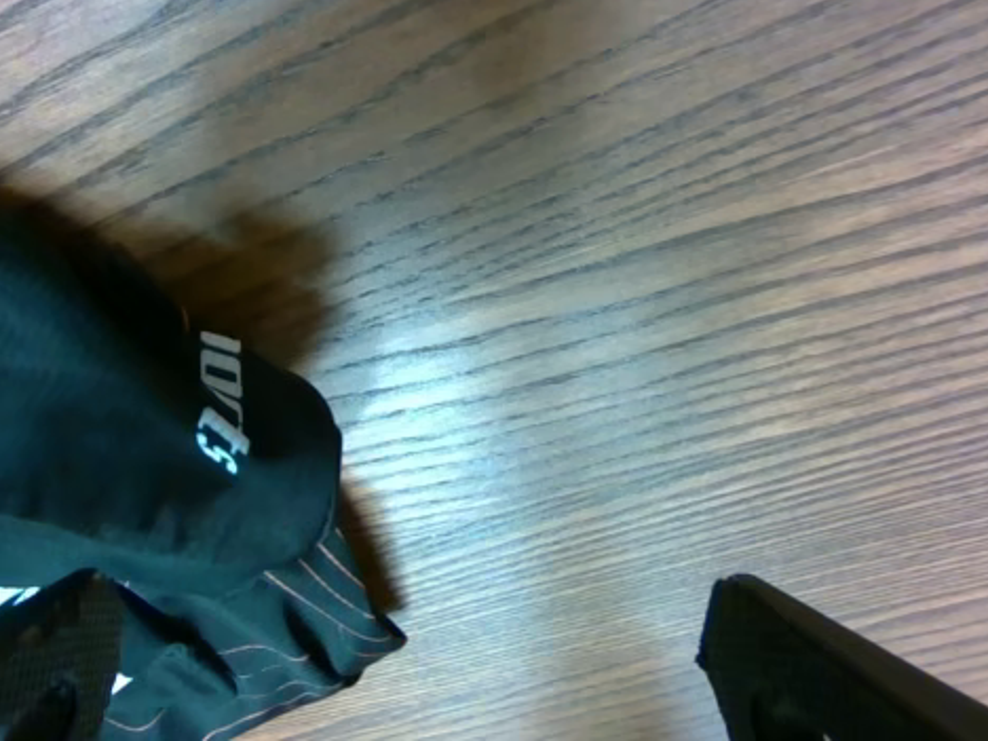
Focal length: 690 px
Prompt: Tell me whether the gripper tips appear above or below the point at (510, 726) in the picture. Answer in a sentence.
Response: In the picture, the gripper tips are above the point at (510, 726).

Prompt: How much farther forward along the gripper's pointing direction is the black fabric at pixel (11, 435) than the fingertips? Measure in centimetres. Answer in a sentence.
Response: In the pointing direction, the distance still to close between the jaws and the black fabric at pixel (11, 435) is 4.3 cm.

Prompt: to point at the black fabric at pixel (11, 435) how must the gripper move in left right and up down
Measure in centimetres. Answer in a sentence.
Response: You point straight at the black fabric at pixel (11, 435) after moving 7.8 cm to the left and 0.2 cm up.

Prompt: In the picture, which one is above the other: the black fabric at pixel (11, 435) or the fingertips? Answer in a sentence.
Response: The black fabric at pixel (11, 435) appears above the fingertips in the picture.

